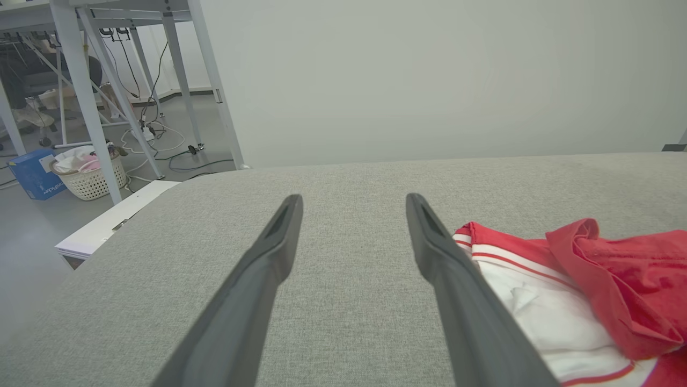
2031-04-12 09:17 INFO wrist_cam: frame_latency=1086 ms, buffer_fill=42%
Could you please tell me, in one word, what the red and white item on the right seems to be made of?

Fabric

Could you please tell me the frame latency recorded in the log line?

The recorded frame latency is 1086 ms.

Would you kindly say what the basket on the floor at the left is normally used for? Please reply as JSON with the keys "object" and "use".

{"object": "basket", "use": "holding or carrying items such as laundry"}

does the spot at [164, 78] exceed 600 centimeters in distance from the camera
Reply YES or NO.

NO

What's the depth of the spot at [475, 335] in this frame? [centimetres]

5.8 centimeters

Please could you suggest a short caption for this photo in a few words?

Gripper beside red and white cloth

